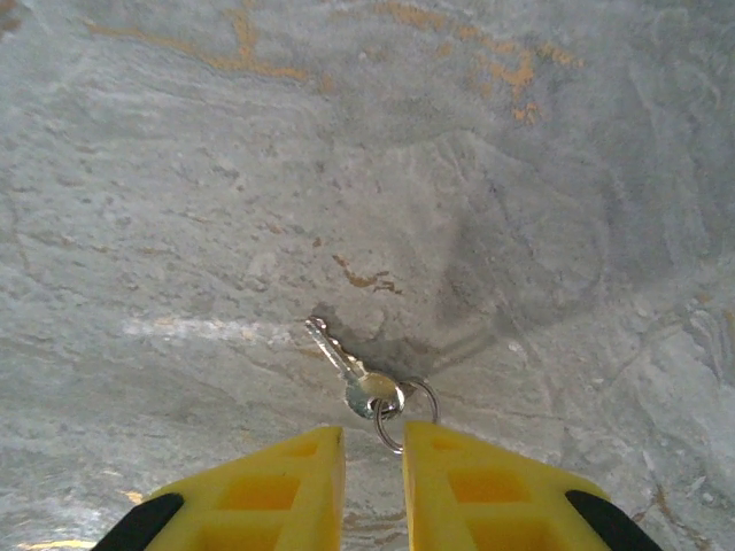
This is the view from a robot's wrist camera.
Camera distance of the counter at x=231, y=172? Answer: 9.0 cm.
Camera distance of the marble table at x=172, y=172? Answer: 9.1 cm.
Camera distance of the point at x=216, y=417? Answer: 10.9 cm.
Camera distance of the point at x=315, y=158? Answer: 8.9 cm.
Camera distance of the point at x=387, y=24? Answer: 8.0 cm.
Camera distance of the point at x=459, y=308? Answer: 9.6 cm.
